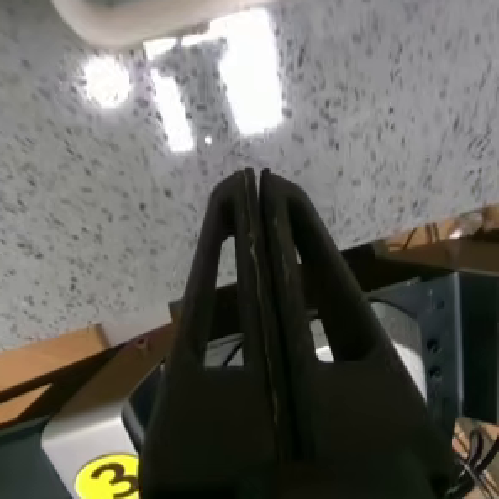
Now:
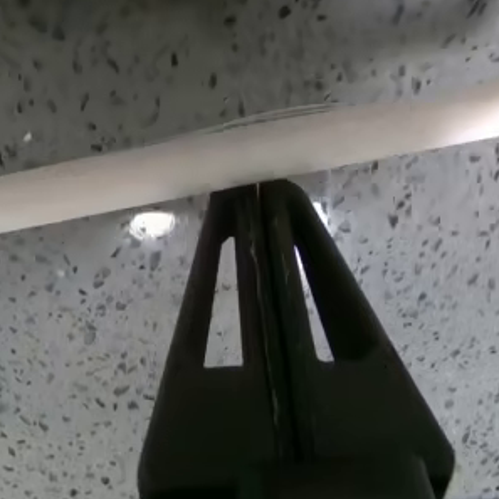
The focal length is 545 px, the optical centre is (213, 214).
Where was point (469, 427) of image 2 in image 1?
[458, 114]
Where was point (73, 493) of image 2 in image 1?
[143, 207]
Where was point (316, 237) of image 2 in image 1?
on the gripper
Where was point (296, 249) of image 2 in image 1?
on the gripper
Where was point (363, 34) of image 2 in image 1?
out of view
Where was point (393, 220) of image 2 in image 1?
out of view
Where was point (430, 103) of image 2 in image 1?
out of view
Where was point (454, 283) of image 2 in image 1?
out of view
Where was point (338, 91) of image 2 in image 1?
out of view
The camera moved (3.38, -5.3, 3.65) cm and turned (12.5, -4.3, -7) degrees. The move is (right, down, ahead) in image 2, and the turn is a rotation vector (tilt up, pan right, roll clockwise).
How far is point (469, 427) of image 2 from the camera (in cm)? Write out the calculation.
In image 1: (458, 114)
Lens distortion: small
With the camera's turn undone = (458, 114) rotated by (-12.5, 4.3, 7) degrees = (510, 266)
Shift in y = 266 - 427 = -161 px
Pixels from centre = 266 - 214 = 52 px
Depth = (focal length × move down - pixels from centre × move ahead) / shift = (545 × (-5.3) - 52 × 3.65) / (-161) = (-2888.5 - 189.8) / (-161) = -3078.3 / (-161) = 19.1 cm
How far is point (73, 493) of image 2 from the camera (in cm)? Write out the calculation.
In image 1: (143, 207)
Lens distortion: small
With the camera's turn undone = (143, 207) rotated by (-12.5, 4.3, 7) degrees = (177, 321)
Shift in y = 321 - 493 = -172 px
Pixels from centre = 321 - 214 = 107 px
Depth = (focal length × move down - pixels from centre × move ahead) / shift = (545 × (-5.3) - 107 × 3.65) / (-172) = (-2888.5 - 390.55) / (-172) = -3279.05 / (-172) = 19.1 cm
